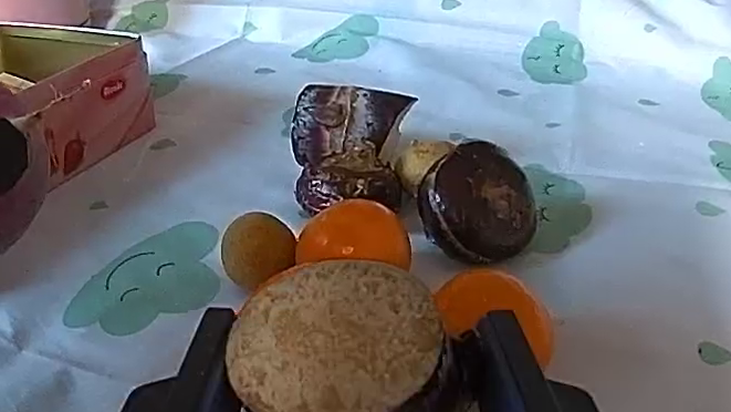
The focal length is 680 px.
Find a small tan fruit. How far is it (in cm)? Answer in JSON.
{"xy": [257, 248], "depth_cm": 21.5}
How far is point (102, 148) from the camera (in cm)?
31.0
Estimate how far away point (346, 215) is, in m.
0.202
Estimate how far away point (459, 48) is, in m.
0.451
